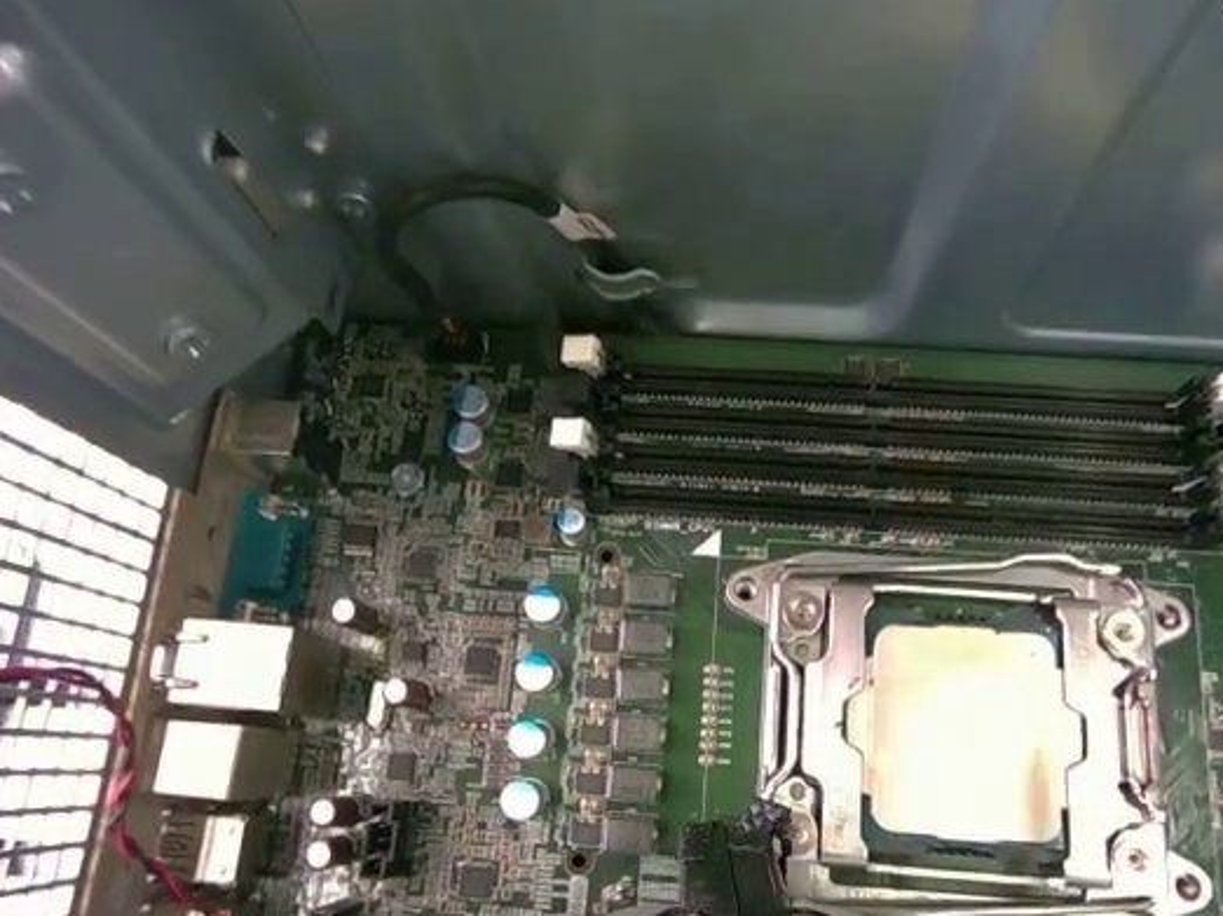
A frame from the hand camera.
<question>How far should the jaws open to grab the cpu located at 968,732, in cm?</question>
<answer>5.0cm</answer>
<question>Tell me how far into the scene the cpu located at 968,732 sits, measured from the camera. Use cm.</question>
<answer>19.5cm</answer>
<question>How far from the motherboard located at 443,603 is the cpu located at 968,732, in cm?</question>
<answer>12.0cm</answer>
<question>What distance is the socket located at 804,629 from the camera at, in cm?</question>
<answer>20.5cm</answer>
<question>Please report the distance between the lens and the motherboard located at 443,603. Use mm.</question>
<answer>215mm</answer>
